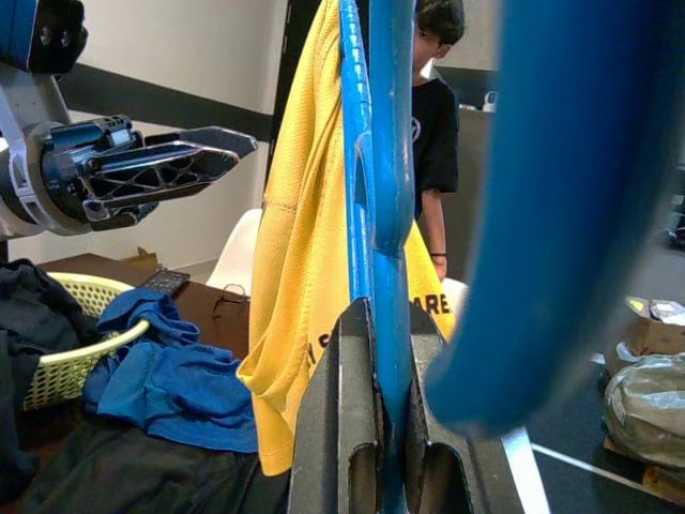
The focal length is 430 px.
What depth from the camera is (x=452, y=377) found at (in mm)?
61

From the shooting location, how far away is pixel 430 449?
6.4 centimetres

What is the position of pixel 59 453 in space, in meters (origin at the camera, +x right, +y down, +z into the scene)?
(-0.292, 0.209, 0.455)

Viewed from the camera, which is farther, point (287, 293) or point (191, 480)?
point (191, 480)

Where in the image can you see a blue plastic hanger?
(391,161)

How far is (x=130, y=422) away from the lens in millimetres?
476

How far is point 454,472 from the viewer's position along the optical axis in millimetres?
64

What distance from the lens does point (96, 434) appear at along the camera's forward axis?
472mm

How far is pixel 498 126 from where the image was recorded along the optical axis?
4.9 cm

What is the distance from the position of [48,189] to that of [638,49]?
10.17 inches

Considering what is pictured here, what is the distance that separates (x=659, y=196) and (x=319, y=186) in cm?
13.2

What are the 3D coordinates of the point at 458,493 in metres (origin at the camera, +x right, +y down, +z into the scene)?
(0.017, 0.036, 0.064)

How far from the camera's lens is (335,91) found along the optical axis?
0.18 m

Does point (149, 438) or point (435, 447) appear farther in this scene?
point (149, 438)

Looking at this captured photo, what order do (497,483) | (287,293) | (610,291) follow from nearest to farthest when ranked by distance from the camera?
(610,291)
(497,483)
(287,293)

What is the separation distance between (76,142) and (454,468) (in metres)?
0.24

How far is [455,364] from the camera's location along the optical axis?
6.0cm
